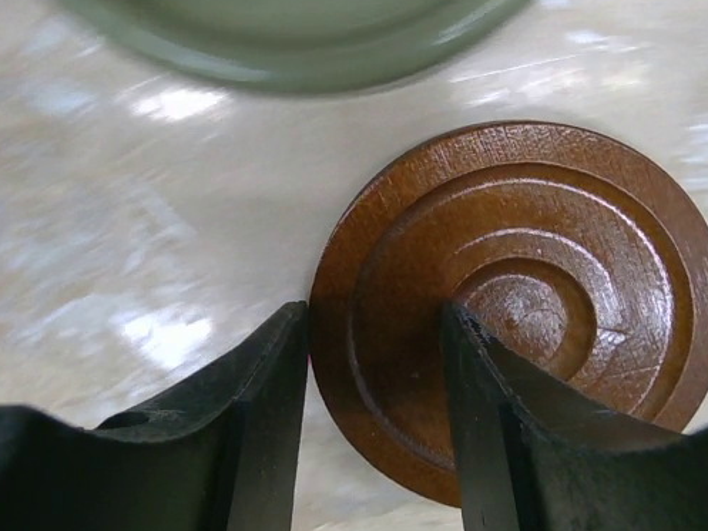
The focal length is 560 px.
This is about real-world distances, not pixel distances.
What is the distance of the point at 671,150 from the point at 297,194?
0.324 ft

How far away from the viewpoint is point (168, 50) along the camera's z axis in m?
0.132

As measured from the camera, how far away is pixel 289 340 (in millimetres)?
118

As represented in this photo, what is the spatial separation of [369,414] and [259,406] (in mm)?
77

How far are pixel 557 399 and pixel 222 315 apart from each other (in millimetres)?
104

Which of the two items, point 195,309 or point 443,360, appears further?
point 195,309

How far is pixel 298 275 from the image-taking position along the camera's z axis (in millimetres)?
156

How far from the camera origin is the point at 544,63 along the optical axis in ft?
0.448

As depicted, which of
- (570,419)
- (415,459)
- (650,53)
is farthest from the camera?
(415,459)

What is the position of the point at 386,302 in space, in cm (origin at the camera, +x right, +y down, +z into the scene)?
(0.9, 1.0, 15.0)

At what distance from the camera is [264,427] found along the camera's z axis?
8.7 cm

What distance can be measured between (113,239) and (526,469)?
0.430ft

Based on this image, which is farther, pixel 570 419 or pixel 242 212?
pixel 242 212

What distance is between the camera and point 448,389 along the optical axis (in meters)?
0.129

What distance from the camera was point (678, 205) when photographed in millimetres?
138

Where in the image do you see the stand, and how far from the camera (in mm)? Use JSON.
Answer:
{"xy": [406, 241], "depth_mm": 146}

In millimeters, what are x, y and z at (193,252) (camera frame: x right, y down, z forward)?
(-44, -4, 157)

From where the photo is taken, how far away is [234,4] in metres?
0.134
